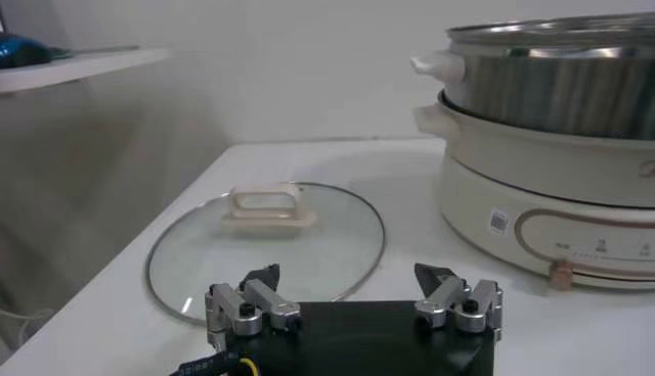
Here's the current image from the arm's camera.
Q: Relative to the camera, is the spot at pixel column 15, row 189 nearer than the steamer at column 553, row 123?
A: No
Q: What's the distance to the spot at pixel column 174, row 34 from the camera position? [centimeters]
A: 66.5 centimeters
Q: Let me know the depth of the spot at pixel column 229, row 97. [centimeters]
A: 71.5 centimeters
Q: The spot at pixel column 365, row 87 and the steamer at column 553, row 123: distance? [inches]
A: 18.2 inches
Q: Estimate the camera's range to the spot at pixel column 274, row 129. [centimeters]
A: 73.7 centimeters
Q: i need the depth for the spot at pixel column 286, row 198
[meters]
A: 0.416 meters
